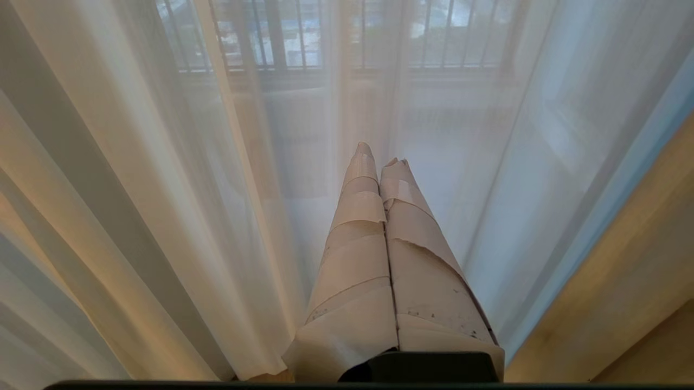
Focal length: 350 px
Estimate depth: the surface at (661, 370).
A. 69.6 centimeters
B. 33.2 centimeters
A.
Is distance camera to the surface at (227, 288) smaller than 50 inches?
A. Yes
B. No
A.
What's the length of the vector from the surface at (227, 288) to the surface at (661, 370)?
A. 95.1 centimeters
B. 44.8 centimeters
A.
